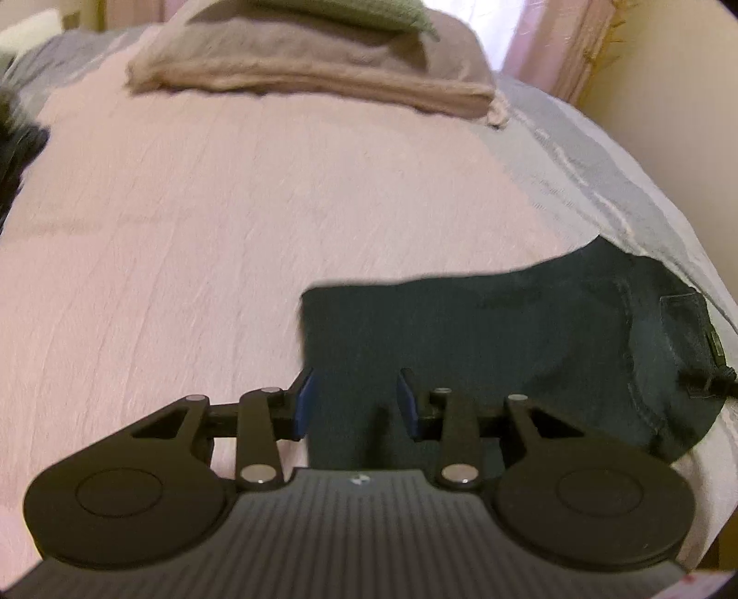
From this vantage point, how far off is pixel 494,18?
Close to 124.1 cm.

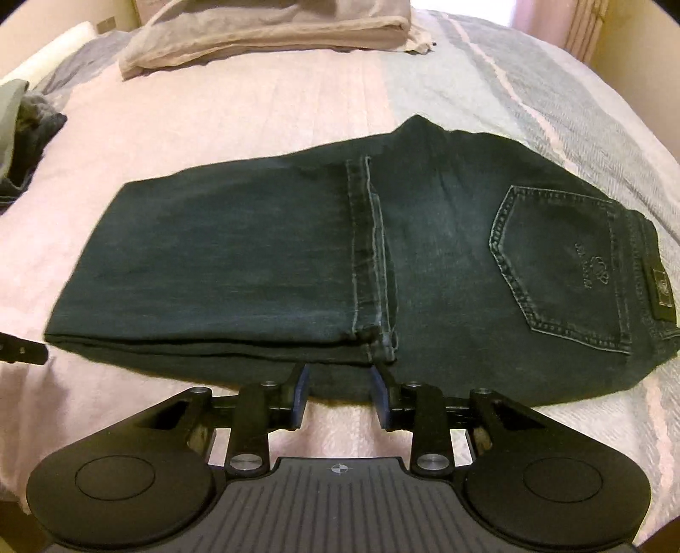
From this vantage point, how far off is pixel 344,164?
Close to 26.7 cm.

